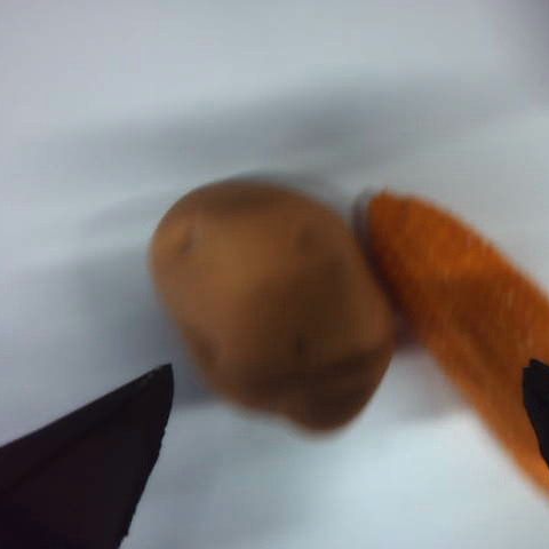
Self-check: in my camera frame, up or down to aim at the potato? -> up
How far does the hand need to go straight ahead to be even with the potato? Answer in cm. Leave out the unit. -> 2.3
how far left or right do the fingers have to go to be in line with the potato
Answer in cm. Leave out the unit. Count right as positive. -> -2.1
